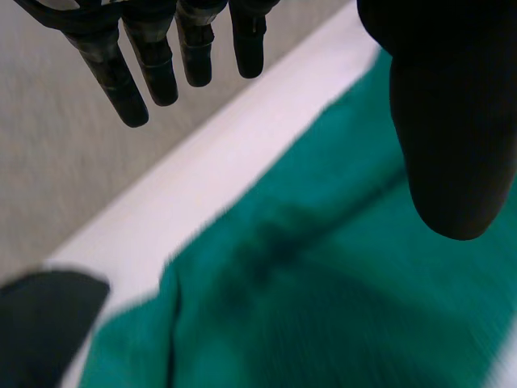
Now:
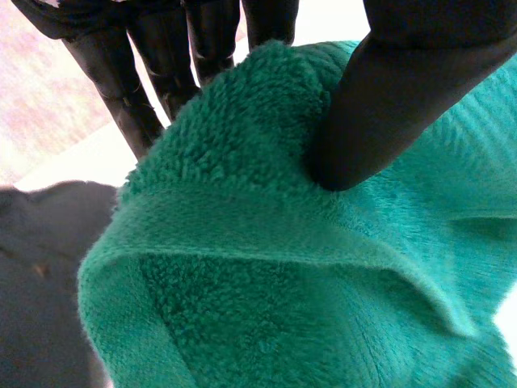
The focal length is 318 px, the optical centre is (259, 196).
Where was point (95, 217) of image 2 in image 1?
[51, 287]
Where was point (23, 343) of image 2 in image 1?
out of view
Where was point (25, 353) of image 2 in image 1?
out of view
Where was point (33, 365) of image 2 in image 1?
out of view
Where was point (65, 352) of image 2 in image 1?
out of view
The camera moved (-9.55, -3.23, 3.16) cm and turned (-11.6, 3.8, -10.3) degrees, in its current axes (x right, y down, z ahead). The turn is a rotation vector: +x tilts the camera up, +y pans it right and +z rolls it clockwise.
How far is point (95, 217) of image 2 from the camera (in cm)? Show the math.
Match in image 1: (51, 287)
Lens distortion: small
Corrected for the turn = (51, 287) rotated by (11.6, -3.8, 10.3) degrees = (18, 182)
Parallax in x = 18 - 95 = -77 px
Pixels from centre = 18 - 259 = -241 px
Depth = (focal length · move right - pixels from centre · move ahead) / parallax = (318 · (-9.55) - (-241) · 3.16) / (-77) = (-3036.9 - (-761.56)) / (-77) = -2275.34 / (-77) = 29.5 cm
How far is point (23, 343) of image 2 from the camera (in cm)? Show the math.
Match in image 1: out of view, so can't triangulate
Depth ≈ 18.5 cm
